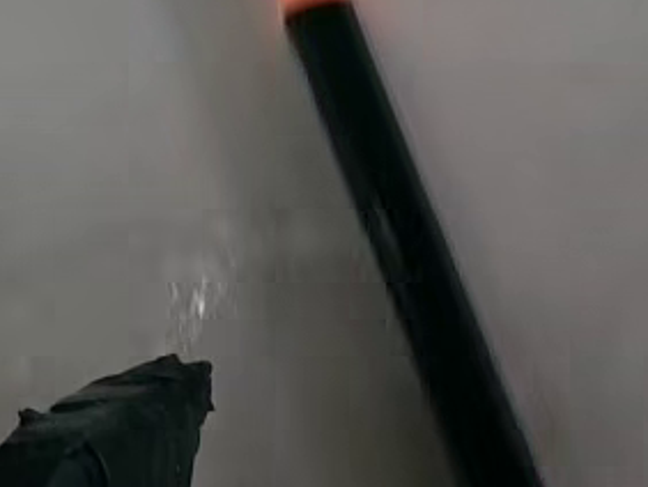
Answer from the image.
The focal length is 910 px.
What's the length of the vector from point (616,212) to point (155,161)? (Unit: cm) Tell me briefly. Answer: Best guess: 6.5 centimetres.
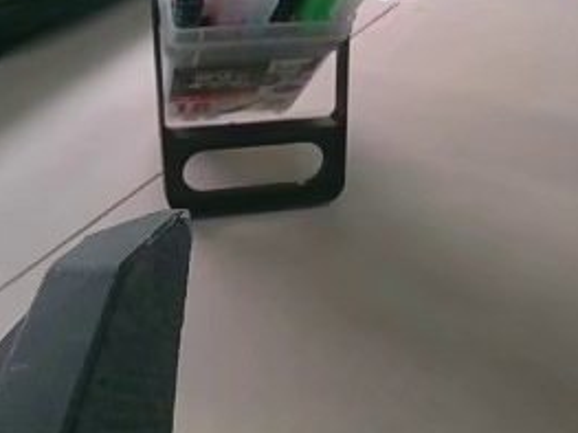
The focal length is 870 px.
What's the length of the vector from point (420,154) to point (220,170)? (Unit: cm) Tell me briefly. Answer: Best guess: 9.6 centimetres.
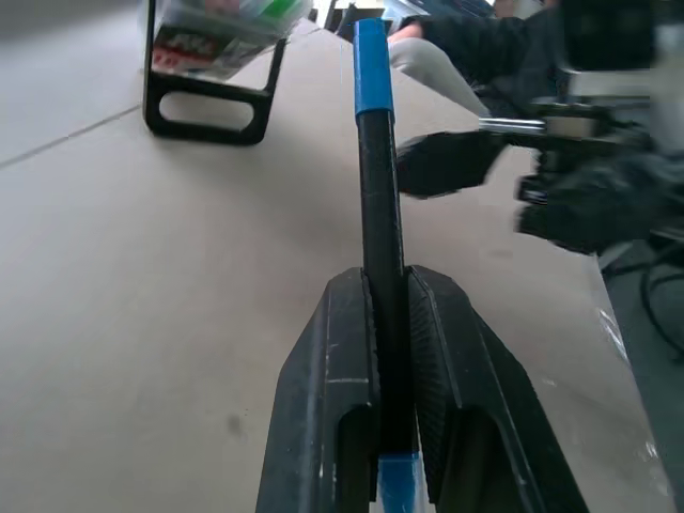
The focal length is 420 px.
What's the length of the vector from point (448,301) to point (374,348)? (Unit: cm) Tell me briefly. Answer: Best guess: 1.9 centimetres.
